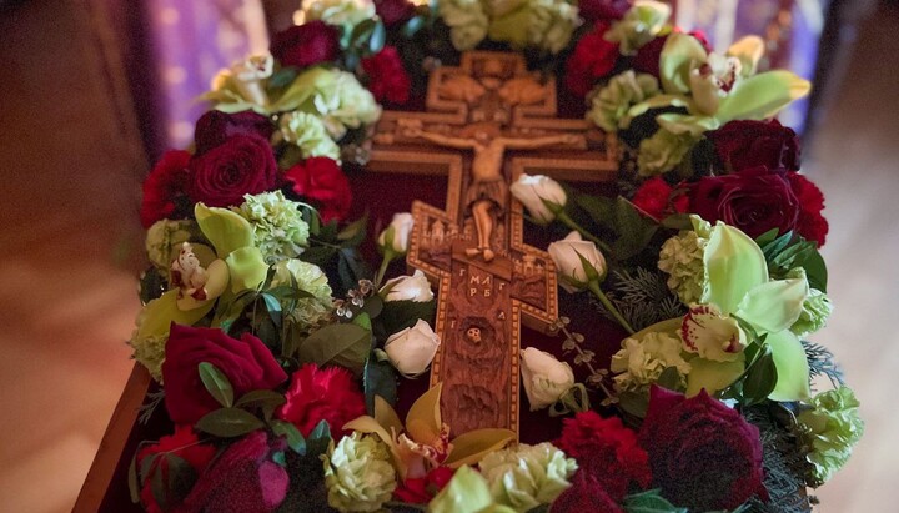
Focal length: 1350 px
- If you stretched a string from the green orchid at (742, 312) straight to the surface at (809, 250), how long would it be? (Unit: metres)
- 0.081 metres
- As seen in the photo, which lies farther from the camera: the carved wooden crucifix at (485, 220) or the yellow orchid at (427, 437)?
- the carved wooden crucifix
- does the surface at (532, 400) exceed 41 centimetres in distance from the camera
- yes
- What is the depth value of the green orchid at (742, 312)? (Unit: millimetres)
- 836 millimetres
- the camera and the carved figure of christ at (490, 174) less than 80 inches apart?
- yes
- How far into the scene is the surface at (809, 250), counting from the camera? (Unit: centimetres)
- 88.2 centimetres
